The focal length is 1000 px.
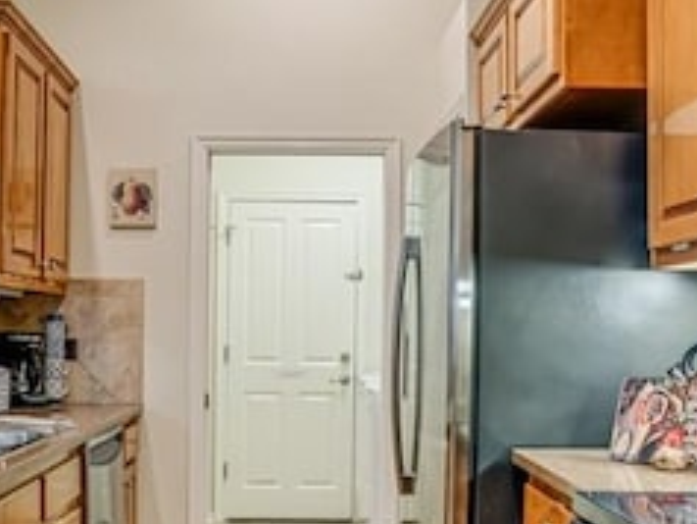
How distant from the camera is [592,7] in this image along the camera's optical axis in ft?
8.56

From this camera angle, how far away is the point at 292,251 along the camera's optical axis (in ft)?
20.4

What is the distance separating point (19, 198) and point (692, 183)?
2.28 m

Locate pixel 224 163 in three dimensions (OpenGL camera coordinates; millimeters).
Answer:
(-772, 600, -6236)

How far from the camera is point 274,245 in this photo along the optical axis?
20.4 feet

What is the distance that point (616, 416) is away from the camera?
251cm

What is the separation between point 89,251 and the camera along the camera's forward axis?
4330mm

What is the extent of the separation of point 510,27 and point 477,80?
0.52 meters

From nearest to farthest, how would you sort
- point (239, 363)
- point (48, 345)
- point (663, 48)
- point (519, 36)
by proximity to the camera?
point (663, 48), point (519, 36), point (48, 345), point (239, 363)

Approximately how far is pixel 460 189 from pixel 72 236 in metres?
2.28

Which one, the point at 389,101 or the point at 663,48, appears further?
the point at 389,101

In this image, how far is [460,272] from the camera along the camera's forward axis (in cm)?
258

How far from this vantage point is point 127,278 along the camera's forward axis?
4330 mm

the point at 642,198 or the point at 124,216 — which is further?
the point at 124,216

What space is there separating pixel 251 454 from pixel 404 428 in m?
3.25

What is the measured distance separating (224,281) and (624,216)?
3.90 metres

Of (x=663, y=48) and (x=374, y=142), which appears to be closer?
(x=663, y=48)

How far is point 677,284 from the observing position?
2.63 meters

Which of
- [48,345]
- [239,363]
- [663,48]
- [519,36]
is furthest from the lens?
[239,363]

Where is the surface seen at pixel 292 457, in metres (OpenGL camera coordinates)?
(-0.36, -1.23, -6.19)

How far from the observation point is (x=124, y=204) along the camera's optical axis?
4339mm

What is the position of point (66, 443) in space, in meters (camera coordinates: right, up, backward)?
(-0.83, -0.53, -2.87)

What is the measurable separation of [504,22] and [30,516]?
2.06 meters
